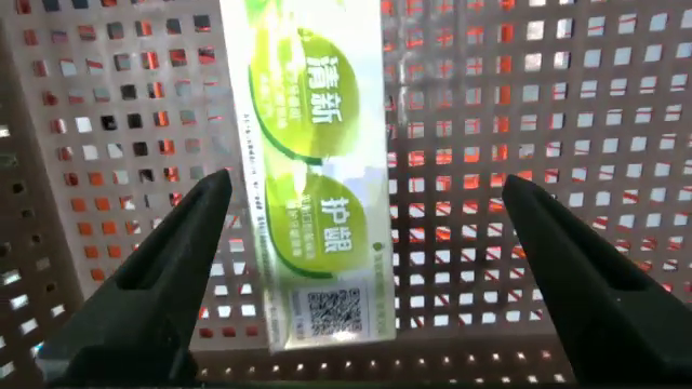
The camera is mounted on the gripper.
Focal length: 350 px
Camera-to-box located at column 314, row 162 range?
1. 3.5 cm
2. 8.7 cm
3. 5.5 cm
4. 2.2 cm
2

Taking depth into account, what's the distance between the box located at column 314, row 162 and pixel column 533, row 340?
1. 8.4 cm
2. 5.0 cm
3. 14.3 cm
3

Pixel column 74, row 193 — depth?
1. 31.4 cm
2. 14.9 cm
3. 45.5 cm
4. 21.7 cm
2

